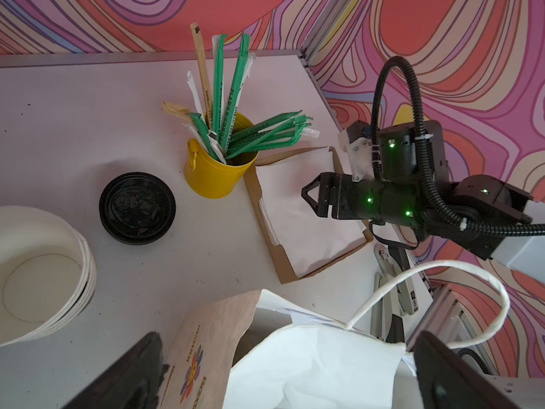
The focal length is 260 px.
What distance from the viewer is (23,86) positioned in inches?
15.41

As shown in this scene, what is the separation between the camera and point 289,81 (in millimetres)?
661

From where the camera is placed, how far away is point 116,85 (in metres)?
0.45

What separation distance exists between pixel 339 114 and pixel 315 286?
1.631ft

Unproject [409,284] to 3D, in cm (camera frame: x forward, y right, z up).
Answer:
(54.2, 29.7, -16.0)

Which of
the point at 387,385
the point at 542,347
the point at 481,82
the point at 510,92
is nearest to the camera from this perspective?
the point at 387,385

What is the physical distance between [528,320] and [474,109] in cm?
45.6

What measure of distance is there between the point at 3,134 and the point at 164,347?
33.8 cm

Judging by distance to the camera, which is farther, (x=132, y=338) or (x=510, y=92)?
(x=510, y=92)

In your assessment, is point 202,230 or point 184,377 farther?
point 202,230

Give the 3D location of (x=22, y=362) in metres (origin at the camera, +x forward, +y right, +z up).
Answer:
(0.299, -0.270, -0.160)

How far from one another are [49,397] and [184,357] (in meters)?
0.16

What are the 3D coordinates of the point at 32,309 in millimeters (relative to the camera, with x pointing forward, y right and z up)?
(264, -229, -94)

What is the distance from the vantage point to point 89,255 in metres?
0.22

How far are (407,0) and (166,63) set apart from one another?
51.8 cm

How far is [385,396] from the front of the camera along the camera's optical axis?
232 millimetres

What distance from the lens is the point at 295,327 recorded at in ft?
0.68

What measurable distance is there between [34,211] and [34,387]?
0.22m

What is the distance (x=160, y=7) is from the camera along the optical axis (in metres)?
0.46

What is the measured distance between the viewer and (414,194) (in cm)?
31.3

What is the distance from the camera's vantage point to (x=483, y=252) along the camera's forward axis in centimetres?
27.0

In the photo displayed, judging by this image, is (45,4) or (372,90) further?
(372,90)

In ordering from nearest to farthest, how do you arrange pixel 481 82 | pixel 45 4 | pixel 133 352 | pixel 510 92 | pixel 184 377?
pixel 133 352
pixel 184 377
pixel 45 4
pixel 510 92
pixel 481 82
